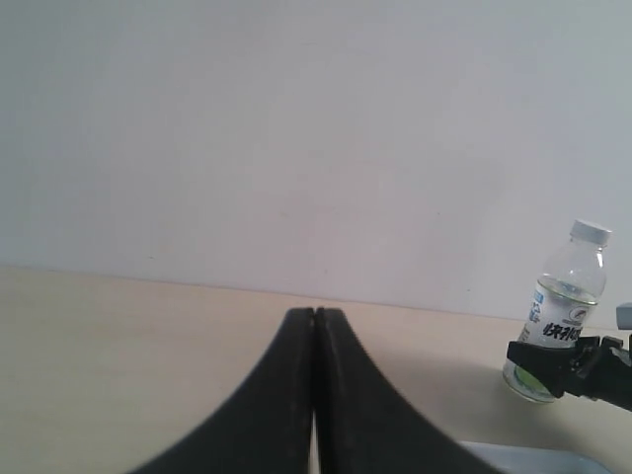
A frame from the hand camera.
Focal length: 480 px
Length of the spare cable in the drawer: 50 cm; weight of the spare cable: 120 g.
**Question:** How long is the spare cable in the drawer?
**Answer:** The spare cable is 50 cm long.

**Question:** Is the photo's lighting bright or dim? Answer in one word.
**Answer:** Dim

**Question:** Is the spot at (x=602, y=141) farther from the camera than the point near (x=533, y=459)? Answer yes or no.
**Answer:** Yes

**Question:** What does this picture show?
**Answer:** A labelled bottle with a pale cap stands at the right of a tan surface in front of a plain pale wall, with a black gripper at the right edge and a dark pointed shape at the bottom.

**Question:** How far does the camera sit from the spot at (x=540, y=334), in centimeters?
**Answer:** 50 cm

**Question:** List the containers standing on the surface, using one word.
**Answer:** Bottle

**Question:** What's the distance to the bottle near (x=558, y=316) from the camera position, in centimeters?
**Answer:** 48 cm

